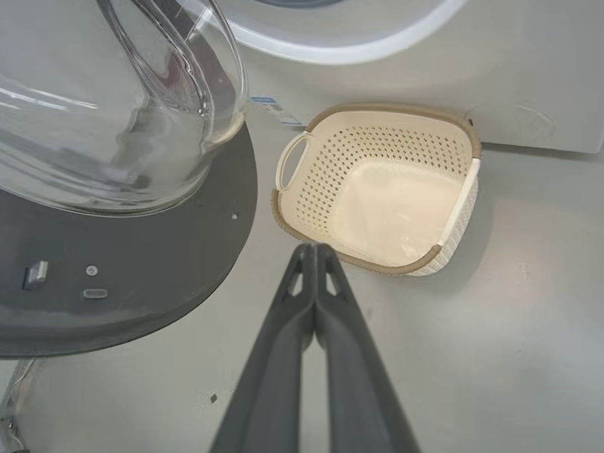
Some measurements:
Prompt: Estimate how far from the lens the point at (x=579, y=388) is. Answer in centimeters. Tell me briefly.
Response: Measured from the camera, the point at (x=579, y=388) is 34.0 cm away.

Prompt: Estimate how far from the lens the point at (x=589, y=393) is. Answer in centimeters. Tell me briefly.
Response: Measured from the camera, the point at (x=589, y=393) is 33.3 cm away.

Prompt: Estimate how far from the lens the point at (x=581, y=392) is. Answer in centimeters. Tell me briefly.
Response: Measured from the camera, the point at (x=581, y=392) is 33.7 cm away.

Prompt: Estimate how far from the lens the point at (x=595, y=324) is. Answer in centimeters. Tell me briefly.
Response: Measured from the camera, the point at (x=595, y=324) is 35.5 cm away.

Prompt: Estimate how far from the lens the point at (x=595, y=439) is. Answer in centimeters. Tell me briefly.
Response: Measured from the camera, the point at (x=595, y=439) is 31.3 cm away.

